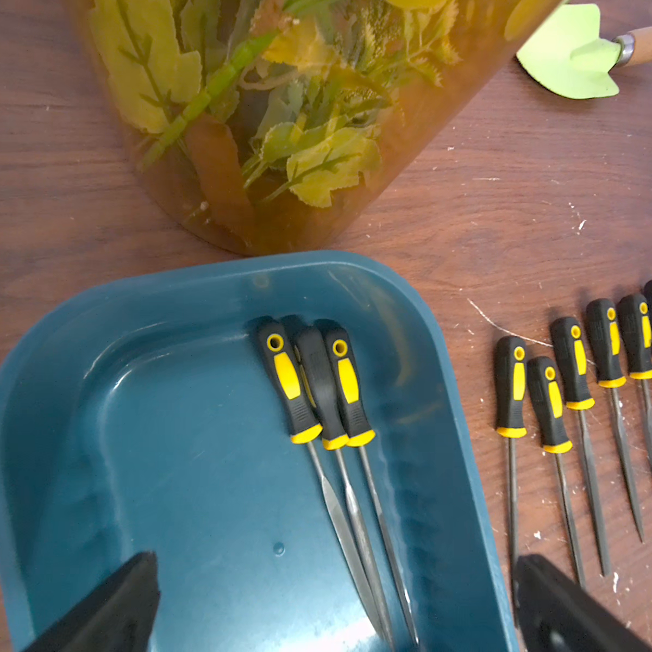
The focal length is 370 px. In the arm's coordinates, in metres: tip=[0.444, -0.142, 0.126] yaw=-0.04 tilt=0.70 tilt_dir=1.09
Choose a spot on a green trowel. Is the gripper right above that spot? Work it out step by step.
Green trowel: at (571, 60)
Going straight down, the gripper lands at: (264, 486)
Gap right in the picture ≈ 0.240 m
Gap up in the picture ≈ 0.304 m
Picture right, in the arm's axes = (cos(yaw), sin(yaw)) = (cos(-0.04), sin(-0.04)) = (0.999, -0.040)
Picture up, in the arm's axes = (-sin(yaw), cos(yaw)) = (0.040, 0.999)
Move = gap right * picture right + gap up * picture up = 0.240 * (0.999, -0.040) + 0.304 * (0.040, 0.999) = (0.252, 0.294) m
Target = tip + move = (0.444, -0.142) + (0.252, 0.294) = (0.696, 0.152) m
Distance to move = sqrt(0.252^2 + 0.294^2) = 0.387 m
Lined up (within 0.02 m)? 0.387 >= 0.02, so no
